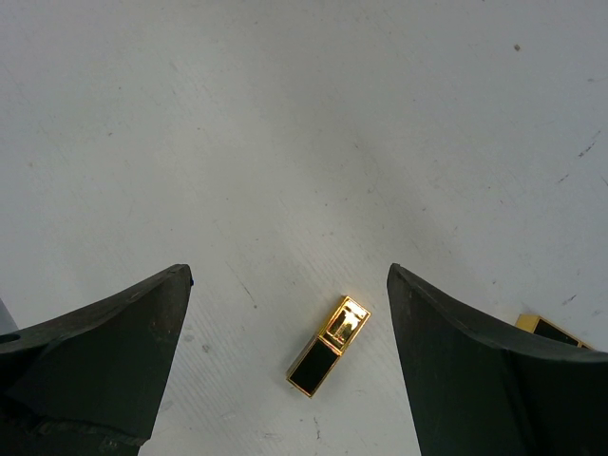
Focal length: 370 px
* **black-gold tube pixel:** (328, 357)
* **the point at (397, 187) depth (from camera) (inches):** 12.2
